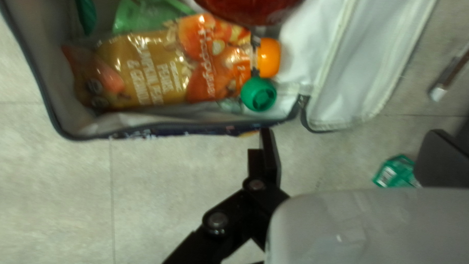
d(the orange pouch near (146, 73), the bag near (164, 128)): 0.046 metres
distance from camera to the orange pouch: 0.200 metres
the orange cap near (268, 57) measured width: 0.019 metres
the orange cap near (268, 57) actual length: 0.033 metres
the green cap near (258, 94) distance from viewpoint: 0.235 metres
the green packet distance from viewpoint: 0.195 metres
